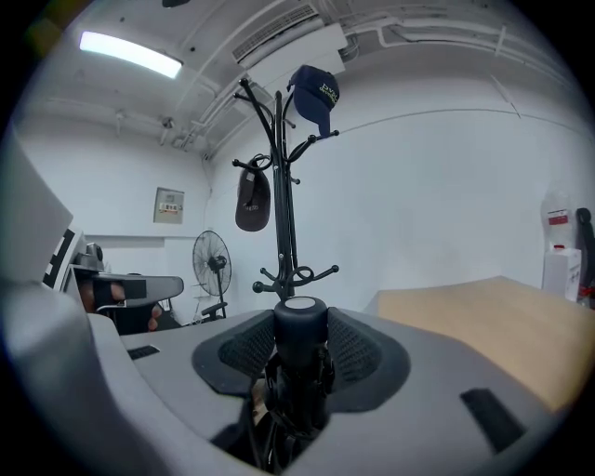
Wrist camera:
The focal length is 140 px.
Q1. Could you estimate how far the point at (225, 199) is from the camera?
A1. 7.3 feet.

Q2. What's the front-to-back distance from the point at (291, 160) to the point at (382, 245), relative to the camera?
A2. Close to 2.0 feet.

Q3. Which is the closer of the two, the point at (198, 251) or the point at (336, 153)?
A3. The point at (336, 153), by the look of it.

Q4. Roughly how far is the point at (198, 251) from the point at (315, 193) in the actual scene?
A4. Roughly 5.5 feet in a straight line.

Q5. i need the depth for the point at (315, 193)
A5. Around 4.3 feet.

